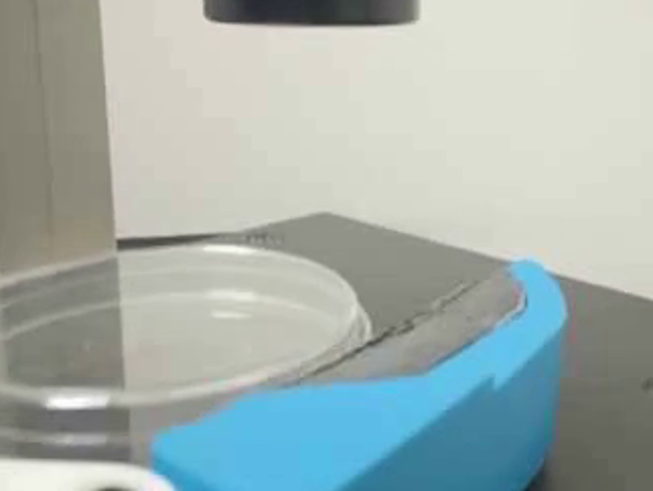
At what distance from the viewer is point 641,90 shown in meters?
0.43

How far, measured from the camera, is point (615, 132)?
446mm

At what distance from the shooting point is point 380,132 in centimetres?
52.6

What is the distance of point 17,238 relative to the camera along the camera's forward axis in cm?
24.5

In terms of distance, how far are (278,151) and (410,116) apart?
100 mm

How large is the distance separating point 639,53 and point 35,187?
0.30 metres

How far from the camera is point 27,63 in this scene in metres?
0.25

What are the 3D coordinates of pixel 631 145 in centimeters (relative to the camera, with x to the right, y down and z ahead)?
(15.9, -5.2, 44.3)

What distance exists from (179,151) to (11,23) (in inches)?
14.52

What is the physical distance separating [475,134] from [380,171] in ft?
0.23

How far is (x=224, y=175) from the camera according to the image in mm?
599

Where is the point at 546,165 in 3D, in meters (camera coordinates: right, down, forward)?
(0.121, -0.044, 0.473)

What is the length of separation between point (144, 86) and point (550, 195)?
0.950 ft

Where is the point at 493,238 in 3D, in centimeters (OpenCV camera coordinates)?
(9.7, -0.4, 50.4)

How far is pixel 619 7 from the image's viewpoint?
424 mm

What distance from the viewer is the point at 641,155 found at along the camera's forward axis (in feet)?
1.45

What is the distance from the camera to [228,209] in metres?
0.61
